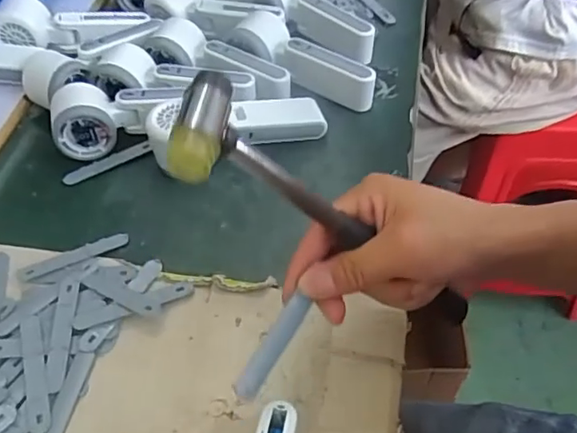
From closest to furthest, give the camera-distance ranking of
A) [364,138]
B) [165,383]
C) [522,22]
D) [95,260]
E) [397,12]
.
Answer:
[165,383]
[95,260]
[364,138]
[397,12]
[522,22]

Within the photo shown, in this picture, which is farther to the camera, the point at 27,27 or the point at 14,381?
the point at 27,27

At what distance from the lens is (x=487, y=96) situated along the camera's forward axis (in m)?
0.84

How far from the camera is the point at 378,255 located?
1.038 feet

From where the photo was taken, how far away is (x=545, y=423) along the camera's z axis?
50.7cm

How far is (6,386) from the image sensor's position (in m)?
0.38

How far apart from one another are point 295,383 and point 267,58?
13.31 inches

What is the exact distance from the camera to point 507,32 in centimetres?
79.9

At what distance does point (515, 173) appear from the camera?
95.7 centimetres

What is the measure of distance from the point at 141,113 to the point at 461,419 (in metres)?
0.44

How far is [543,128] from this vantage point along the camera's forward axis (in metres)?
0.90

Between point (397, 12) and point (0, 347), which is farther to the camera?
point (397, 12)

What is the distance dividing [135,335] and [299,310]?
15.6cm

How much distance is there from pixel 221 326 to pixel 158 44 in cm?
31.6

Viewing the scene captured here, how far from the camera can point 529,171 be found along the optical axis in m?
0.95

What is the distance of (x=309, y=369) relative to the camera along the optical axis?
15.19 inches

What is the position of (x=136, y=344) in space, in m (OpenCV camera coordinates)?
(-0.116, 0.099, 0.406)

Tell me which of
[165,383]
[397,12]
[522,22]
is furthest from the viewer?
[522,22]

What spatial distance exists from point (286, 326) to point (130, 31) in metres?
0.44

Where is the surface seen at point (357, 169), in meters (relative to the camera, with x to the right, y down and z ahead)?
(0.062, -0.039, 0.513)

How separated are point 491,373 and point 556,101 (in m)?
0.58

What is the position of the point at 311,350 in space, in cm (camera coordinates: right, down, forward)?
(1.6, 10.0, 39.5)
